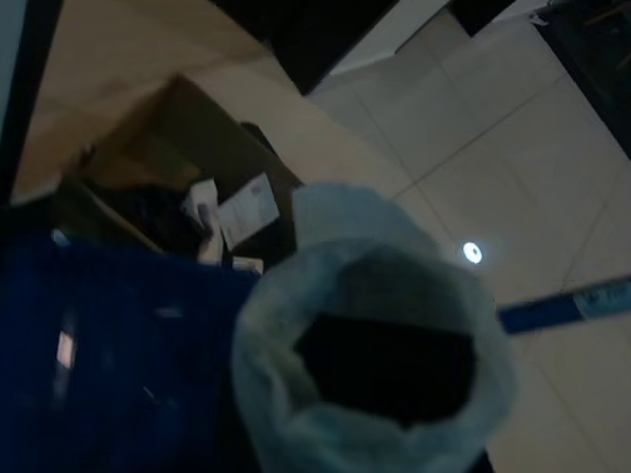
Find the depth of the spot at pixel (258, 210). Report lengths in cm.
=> Depth: 78.6 centimetres.
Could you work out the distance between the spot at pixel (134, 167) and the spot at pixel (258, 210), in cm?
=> approx 21.6 centimetres
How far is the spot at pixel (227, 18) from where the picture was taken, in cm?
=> That's 110.9 centimetres.
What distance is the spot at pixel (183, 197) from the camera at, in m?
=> That's 0.794 metres.
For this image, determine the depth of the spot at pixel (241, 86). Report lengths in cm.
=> Around 105.2 centimetres.
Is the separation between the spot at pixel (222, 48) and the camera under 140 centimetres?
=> yes
